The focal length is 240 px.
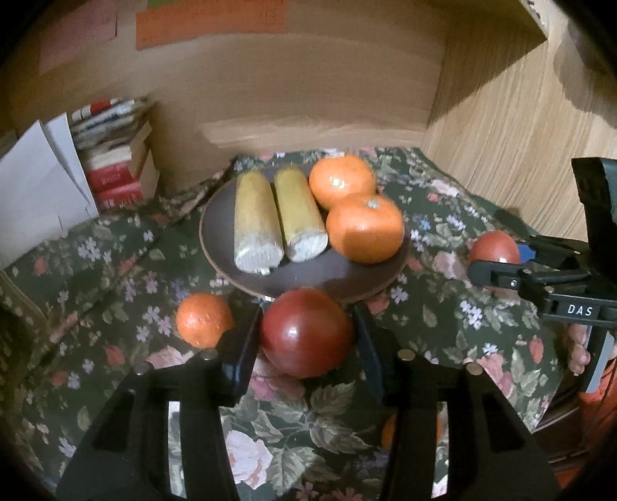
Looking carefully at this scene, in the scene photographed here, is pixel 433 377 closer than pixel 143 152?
Yes

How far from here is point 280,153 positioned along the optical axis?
338 millimetres

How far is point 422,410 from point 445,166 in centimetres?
47.7

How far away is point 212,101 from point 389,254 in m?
0.299

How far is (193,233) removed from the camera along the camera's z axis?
0.696 ft

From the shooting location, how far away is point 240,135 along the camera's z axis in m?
0.316

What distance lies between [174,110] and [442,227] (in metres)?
0.387

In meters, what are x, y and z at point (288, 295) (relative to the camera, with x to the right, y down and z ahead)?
(-0.009, 0.021, 0.107)

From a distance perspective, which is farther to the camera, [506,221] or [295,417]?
[506,221]

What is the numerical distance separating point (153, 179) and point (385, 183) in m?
0.328

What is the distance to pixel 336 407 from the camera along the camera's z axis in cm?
11.7

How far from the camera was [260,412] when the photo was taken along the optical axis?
11.1cm

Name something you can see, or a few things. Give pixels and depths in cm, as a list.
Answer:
- small orange (204, 322): 12.4 cm
- dark brown plate (320, 272): 18.8 cm
- dark red tomato (307, 339): 9.2 cm

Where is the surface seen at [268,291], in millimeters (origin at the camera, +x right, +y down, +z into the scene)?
(-27, 29, 159)

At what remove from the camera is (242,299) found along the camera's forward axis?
6.73 inches

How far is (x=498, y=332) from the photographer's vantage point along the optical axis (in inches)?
5.87

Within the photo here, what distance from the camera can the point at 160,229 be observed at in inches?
7.80

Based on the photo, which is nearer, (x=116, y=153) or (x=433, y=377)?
(x=433, y=377)
